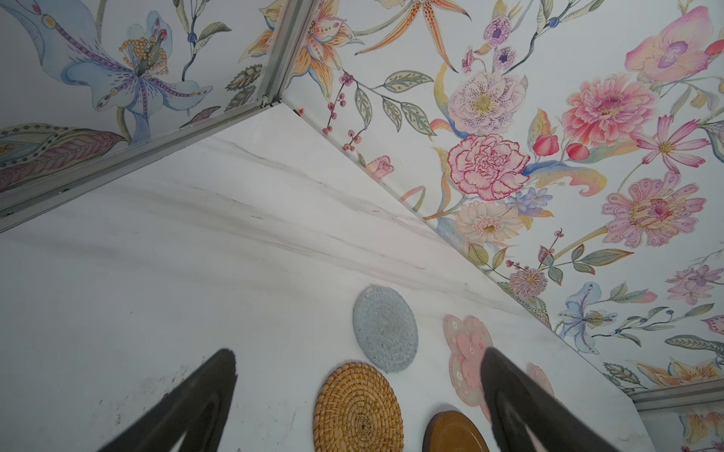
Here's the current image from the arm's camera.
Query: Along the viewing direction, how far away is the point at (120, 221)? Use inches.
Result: 9.5 inches
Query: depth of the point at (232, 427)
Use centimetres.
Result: 20.7 centimetres
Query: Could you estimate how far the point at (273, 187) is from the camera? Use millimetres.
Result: 375 millimetres
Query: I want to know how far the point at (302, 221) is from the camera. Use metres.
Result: 0.369 metres
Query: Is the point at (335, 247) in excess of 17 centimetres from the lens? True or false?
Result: true
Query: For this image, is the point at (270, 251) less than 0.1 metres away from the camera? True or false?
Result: false
